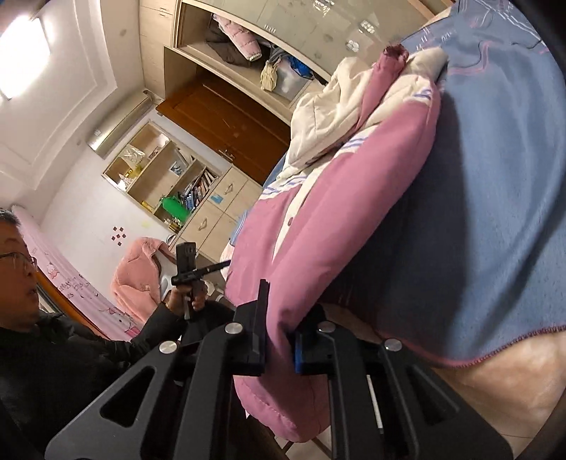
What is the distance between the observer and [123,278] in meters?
1.174

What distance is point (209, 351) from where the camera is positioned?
65mm

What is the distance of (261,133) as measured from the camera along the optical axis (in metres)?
2.451

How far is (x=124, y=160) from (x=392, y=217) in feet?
8.745

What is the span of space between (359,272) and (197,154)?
7.847ft

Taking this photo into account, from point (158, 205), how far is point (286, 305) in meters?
2.346

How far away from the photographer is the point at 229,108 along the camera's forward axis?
2.317m

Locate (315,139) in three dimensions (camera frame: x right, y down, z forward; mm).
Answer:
(61, -154, 344)

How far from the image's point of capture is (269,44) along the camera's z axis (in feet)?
4.131

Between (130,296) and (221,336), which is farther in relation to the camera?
(130,296)

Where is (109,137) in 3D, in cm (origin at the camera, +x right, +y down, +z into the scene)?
(-196.3, -107.5, 177.9)

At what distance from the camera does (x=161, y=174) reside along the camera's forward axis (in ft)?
6.934

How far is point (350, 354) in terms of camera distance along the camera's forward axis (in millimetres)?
63

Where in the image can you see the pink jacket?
(318,219)

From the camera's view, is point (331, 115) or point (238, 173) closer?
point (331, 115)

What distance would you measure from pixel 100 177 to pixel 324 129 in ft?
8.500

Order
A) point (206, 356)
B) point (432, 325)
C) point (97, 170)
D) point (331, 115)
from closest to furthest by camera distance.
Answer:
point (206, 356), point (432, 325), point (331, 115), point (97, 170)

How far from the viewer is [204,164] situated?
220.3cm
